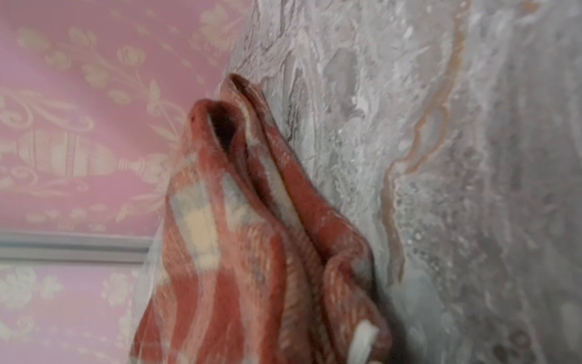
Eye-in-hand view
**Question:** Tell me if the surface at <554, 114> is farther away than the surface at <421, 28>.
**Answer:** No.

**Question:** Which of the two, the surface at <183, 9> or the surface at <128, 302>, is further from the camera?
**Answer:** The surface at <128, 302>.

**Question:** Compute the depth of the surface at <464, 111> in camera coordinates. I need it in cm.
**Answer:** 8.6 centimeters.

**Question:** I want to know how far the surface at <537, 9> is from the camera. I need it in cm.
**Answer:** 7.1 centimeters.

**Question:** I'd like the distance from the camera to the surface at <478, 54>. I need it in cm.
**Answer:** 8.4 centimeters.

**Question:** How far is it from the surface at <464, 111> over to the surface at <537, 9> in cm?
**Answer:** 2.5 centimeters.

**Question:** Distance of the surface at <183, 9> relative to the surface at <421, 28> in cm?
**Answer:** 28.9 centimeters.

